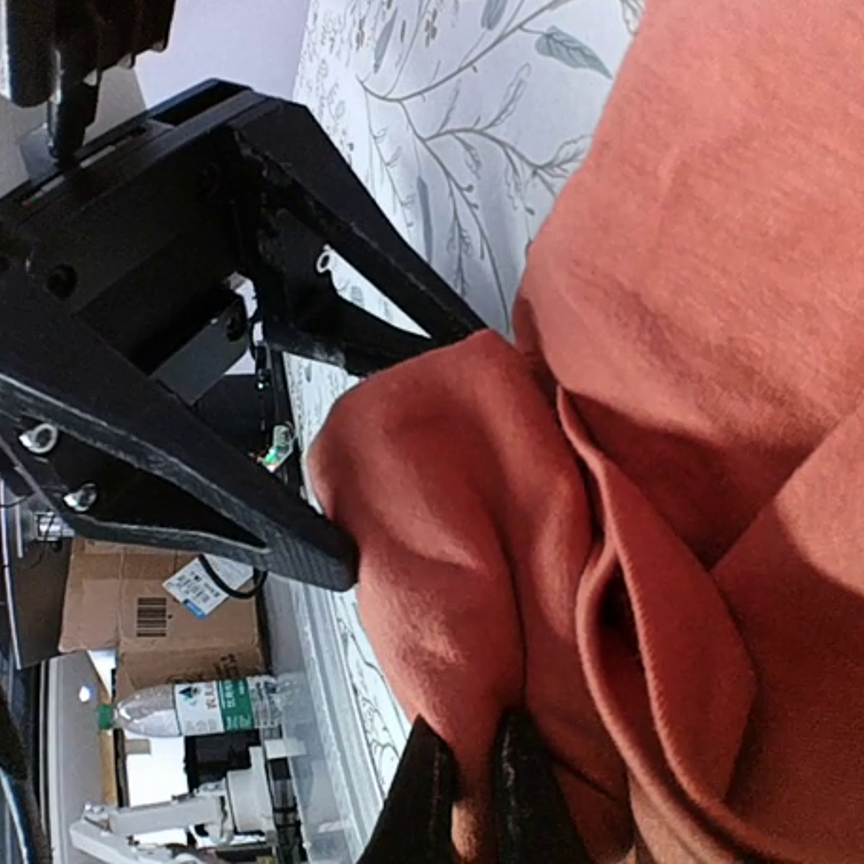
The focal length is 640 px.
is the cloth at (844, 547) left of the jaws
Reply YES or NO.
NO.
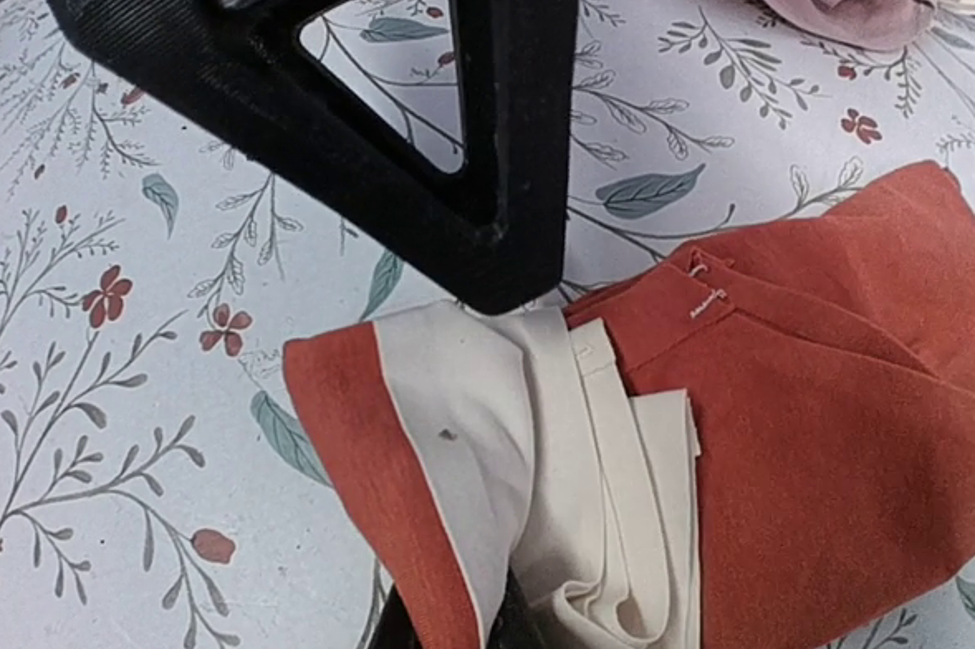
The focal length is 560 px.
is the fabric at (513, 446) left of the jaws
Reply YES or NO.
NO.
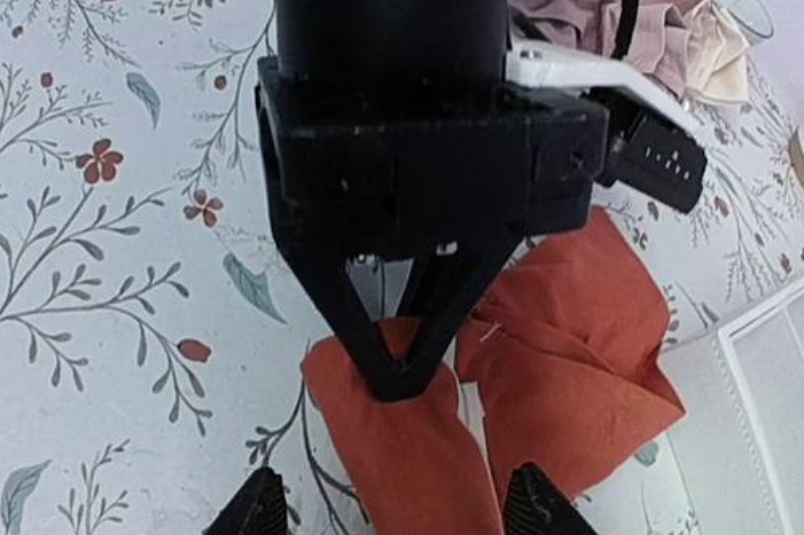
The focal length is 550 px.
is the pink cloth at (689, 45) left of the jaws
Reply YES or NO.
NO.
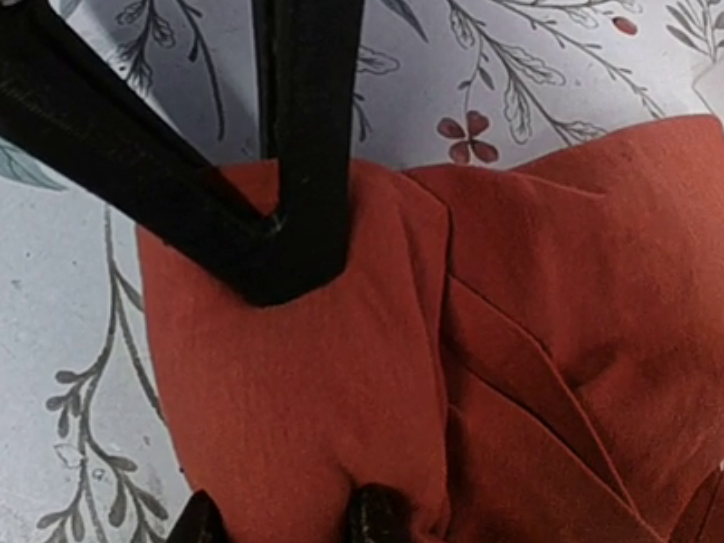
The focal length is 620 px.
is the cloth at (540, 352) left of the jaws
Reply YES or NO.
NO.
